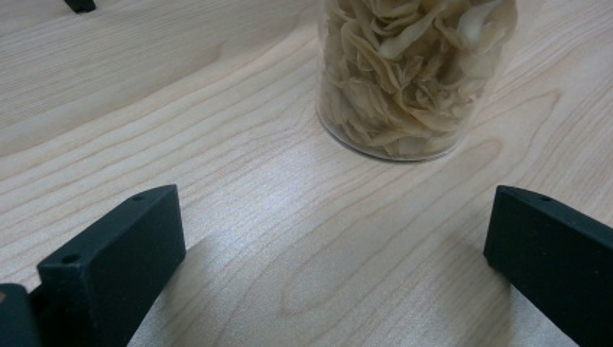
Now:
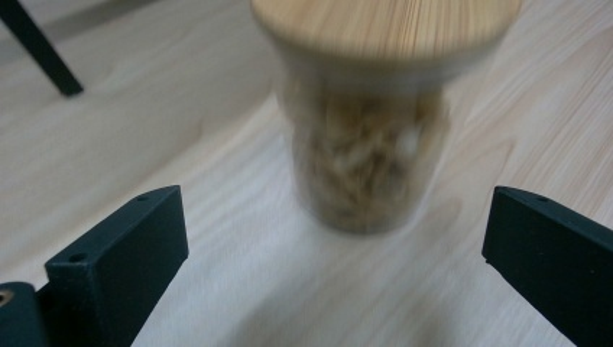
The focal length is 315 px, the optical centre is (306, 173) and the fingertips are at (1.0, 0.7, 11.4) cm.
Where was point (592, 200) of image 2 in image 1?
out of view
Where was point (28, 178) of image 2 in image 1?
[24, 81]
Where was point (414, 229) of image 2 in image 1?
[450, 162]
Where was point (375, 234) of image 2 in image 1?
[408, 163]
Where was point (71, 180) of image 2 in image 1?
[72, 86]
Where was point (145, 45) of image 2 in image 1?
out of view
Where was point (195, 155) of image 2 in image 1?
[211, 74]
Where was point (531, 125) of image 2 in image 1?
[579, 79]
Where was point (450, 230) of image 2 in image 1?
[490, 167]
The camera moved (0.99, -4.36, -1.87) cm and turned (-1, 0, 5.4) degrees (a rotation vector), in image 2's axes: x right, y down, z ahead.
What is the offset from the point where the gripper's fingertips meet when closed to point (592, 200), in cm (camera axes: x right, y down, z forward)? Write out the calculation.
Same point in image 1: out of view, so can't triangulate
Depth by eye ~ 17.3 cm
Right of the camera = (x - centre x) * depth / focal length = (592 - 306) * 17.3 / 315 = 15.7 cm
Down from the camera = (y - centre y) * depth / focal length = (200 - 173) * 17.3 / 315 = 1.5 cm
Offset = (right, down, depth) - fingertips = (15.7, 1.5, 17.3) - (1.0, 0.7, 11.4) = (14.7, 0.8, 5.9) cm
Would closing now pinch that exact spot? no
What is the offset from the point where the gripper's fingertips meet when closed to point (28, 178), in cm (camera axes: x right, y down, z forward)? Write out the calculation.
Same point in image 1: (24, 81)
Lens distortion: small
With the camera's turn undone = (24, 81) rotated by (1, 0, -5.4) degrees = (15, 102)
Shift in y = 102 - 178 = -76 px
Pixels from centre = 102 - 173 = -71 px
Depth = (focal length * move down - pixels from centre * move ahead) / shift = (315 * (-4.36) - (-71) * (-1.87)) / (-76) = (-1373.4 - 132.77) / (-76) = -1506.17 / (-76) = 19.8 cm
Right of the camera ~ -17.7 cm
Down from the camera ~ 0.3 cm
Offset = (right, down, depth) - fingertips = (-17.7, 0.3, 19.8) - (1.0, 0.7, 11.4) = (-18.7, -0.4, 8.4) cm
Would closing now pinch that exact spot? no
